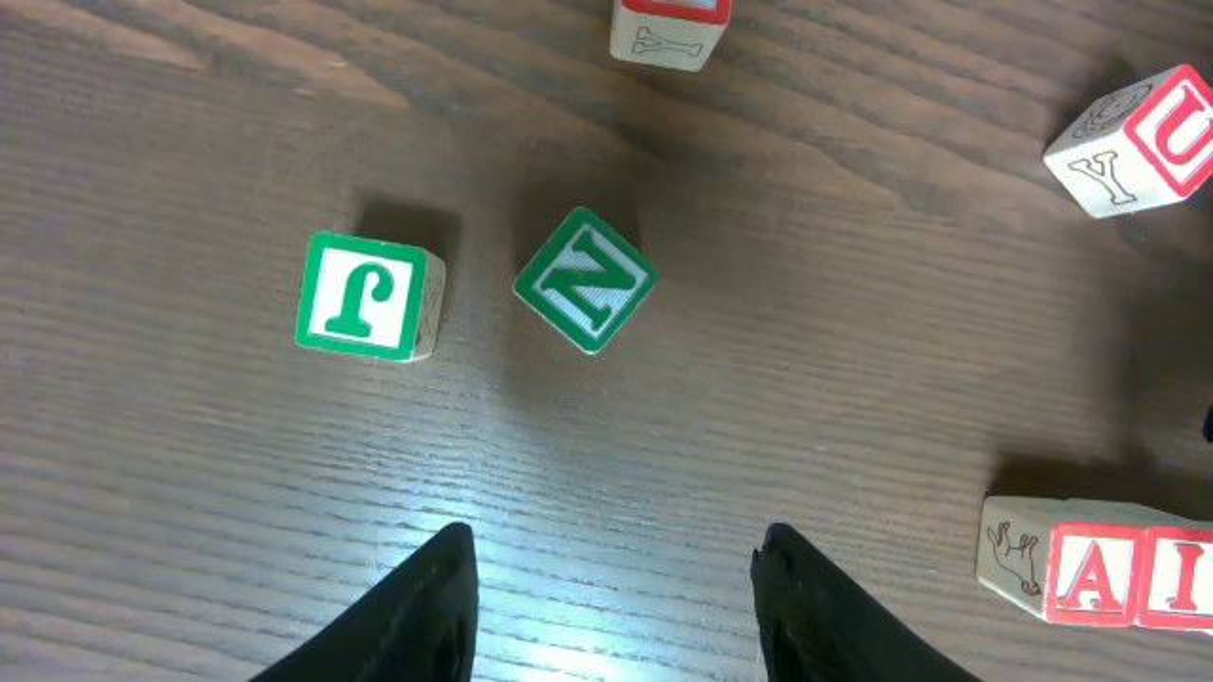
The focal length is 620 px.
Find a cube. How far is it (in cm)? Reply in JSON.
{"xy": [1130, 154], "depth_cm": 18.1}
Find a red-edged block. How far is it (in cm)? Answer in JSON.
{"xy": [1177, 557], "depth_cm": 18.2}
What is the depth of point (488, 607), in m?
0.192
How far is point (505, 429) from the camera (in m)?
0.192
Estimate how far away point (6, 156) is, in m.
0.176
